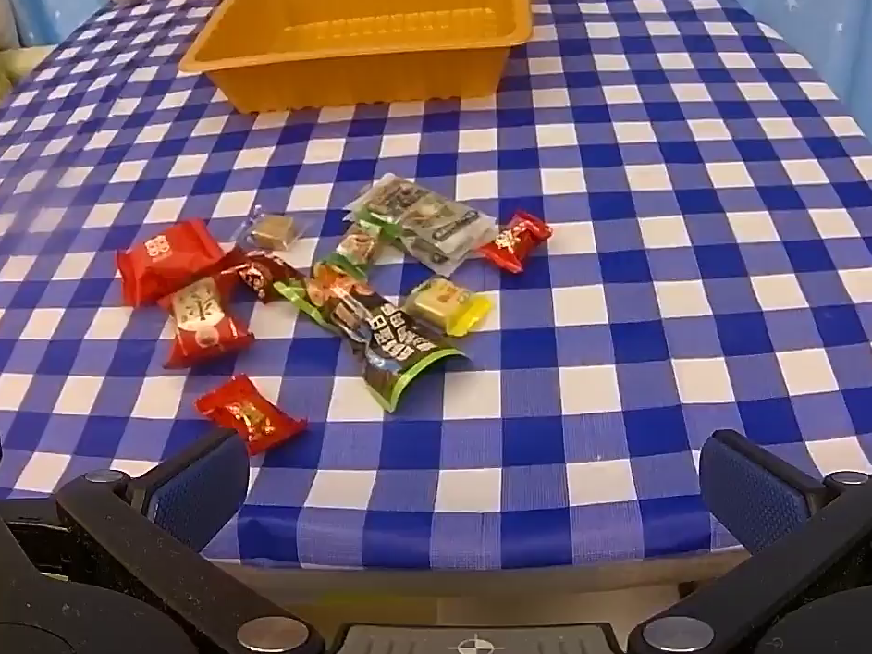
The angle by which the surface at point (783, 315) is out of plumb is 90°.
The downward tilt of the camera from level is 48°.
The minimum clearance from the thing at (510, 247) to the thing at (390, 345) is 0.064 metres.
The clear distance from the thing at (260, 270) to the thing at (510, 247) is 0.106 metres.
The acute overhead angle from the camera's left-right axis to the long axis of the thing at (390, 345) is 48°.
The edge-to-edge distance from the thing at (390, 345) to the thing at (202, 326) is 0.036 metres.
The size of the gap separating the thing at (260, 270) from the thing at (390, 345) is 0.019 metres.
